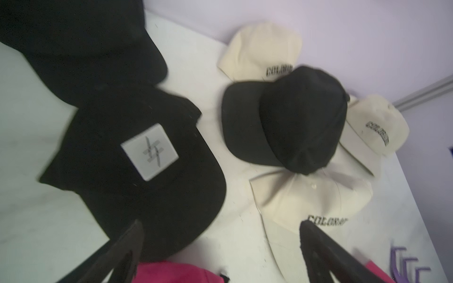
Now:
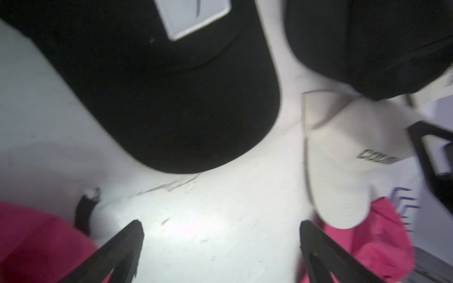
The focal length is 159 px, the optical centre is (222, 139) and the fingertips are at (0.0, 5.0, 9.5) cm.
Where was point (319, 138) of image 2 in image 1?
[269, 212]
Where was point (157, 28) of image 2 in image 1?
[138, 177]
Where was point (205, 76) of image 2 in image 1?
[168, 191]
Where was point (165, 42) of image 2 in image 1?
[142, 183]
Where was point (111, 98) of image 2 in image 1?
[113, 216]
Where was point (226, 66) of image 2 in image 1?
[181, 183]
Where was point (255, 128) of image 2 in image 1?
[205, 218]
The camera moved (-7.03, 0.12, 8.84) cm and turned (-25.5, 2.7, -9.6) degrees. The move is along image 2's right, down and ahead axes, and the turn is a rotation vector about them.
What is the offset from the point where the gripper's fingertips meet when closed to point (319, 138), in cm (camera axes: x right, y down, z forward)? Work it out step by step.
In image 1: (269, 212)
Lens distortion: small
Corrected for the turn = (269, 212) rotated by (25.5, -2.7, 9.6) degrees = (251, 142)
Shift in x = 251 − 319 = -68 px
Pixels from centre = 251 − 222 = 29 px
Depth = (focal length × move right − pixels from centre × move ahead) ÷ shift = (159 × (-7.03) − 29 × 8.84) ÷ (-68) = (-1117.77 − 256.36) ÷ (-68) = -1374.13 ÷ (-68) = 20.2 cm
Right of the camera = (x − centre x) × depth ÷ focal length = (319 − 222) × 20.2 ÷ 159 = 12.3 cm
Down from the camera = (y − centre y) × depth ÷ focal length = (138 − 139) × 20.2 ÷ 159 = -0.1 cm
Offset = (right, down, depth) − fingertips = (12.3, -0.1, 20.2) − (0.0, 5.0, 9.5) = (12.3, -5.1, 10.7) cm
Between the fingers? no
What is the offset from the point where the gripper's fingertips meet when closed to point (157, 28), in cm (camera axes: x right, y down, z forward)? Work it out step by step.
In image 1: (138, 177)
Lens distortion: small, but non-square pixels can throw off triangulation
Estimated depth ≈ 9.1 cm
Right of the camera ≈ -3.7 cm
Down from the camera ≈ -6.0 cm
Offset = (right, down, depth) − fingertips = (-3.7, -6.0, 9.1) − (0.0, 5.0, 9.5) = (-3.7, -11.0, -0.4) cm
Between the fingers? no
